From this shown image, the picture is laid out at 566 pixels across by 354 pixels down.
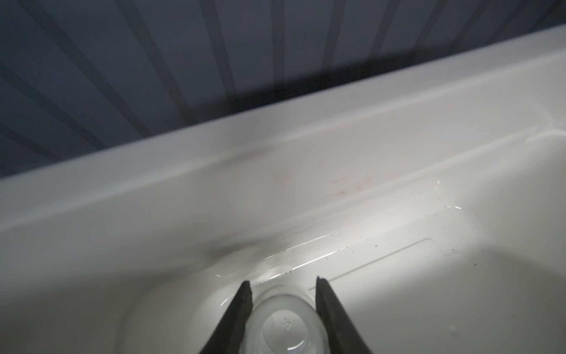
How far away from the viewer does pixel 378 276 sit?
0.192 m

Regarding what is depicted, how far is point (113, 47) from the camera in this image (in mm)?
161

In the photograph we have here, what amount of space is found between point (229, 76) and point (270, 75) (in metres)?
0.043

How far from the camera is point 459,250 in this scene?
0.202 metres

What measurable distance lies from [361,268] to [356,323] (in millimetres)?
44

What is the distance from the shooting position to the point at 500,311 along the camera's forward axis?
18.0cm

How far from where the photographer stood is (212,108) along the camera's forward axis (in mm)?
234

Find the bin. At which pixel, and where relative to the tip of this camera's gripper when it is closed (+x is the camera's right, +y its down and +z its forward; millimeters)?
(398,291), offset (109, 49, 92)

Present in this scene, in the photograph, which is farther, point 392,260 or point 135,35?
point 392,260

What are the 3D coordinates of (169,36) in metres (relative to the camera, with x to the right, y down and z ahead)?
(-0.094, -0.108, 0.163)

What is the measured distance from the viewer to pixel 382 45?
21.7 cm

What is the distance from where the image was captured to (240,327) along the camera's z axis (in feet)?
0.230

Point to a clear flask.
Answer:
(284, 324)

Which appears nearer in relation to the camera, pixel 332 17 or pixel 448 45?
pixel 332 17

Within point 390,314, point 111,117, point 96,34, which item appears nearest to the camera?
point 96,34

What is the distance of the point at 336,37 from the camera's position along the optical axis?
0.647 ft

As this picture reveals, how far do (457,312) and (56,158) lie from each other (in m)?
0.458

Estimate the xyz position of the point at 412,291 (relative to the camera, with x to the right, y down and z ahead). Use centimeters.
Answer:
(12.1, 10.0, 18.7)

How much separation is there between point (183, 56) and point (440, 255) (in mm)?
304
